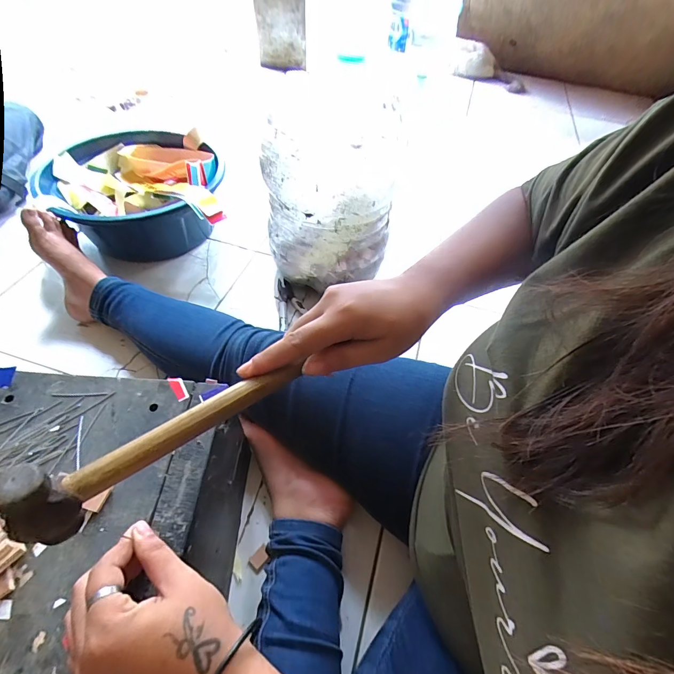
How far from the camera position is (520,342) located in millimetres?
202

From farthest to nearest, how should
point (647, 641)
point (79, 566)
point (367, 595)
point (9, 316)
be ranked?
point (9, 316) → point (367, 595) → point (79, 566) → point (647, 641)

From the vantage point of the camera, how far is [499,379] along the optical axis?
0.641ft

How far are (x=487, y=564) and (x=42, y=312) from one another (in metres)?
0.805

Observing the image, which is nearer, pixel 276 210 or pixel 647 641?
pixel 647 641

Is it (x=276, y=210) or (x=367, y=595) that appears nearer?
(x=367, y=595)

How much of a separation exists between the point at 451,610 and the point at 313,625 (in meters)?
0.149

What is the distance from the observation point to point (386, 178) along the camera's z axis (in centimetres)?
54.5

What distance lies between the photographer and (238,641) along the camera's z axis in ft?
0.705

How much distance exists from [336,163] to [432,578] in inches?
19.39

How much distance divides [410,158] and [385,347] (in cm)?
39.1

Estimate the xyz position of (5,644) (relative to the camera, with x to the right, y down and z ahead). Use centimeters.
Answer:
(-22.4, 20.8, 23.5)

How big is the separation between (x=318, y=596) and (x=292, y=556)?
0.156 ft

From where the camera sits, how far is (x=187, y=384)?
357mm

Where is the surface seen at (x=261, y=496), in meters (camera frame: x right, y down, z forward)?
(-0.106, 0.225, 0.490)

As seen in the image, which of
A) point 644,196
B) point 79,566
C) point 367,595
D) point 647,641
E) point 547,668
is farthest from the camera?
point 367,595

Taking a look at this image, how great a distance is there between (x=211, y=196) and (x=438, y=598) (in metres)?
0.715

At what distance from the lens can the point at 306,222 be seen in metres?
0.570

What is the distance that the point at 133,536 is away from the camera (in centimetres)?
24.3

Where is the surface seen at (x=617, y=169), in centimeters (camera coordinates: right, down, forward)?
(15.9, -9.5, 19.7)

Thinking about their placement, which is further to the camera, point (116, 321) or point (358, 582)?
point (116, 321)

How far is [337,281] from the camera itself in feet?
2.155

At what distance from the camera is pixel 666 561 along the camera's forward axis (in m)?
0.120
